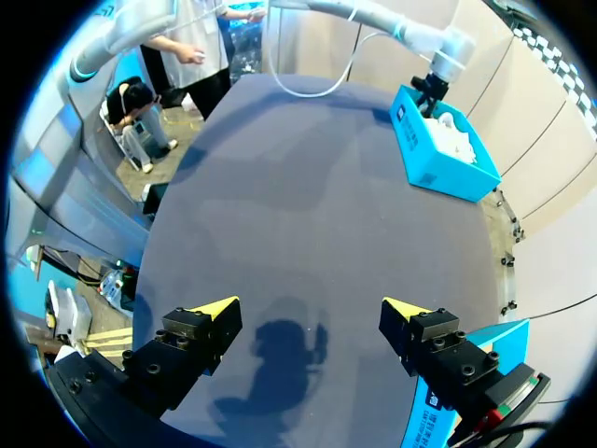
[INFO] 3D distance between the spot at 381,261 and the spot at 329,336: 18.4 cm
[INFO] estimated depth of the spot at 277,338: 31.1 cm
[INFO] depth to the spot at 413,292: 36.7 cm
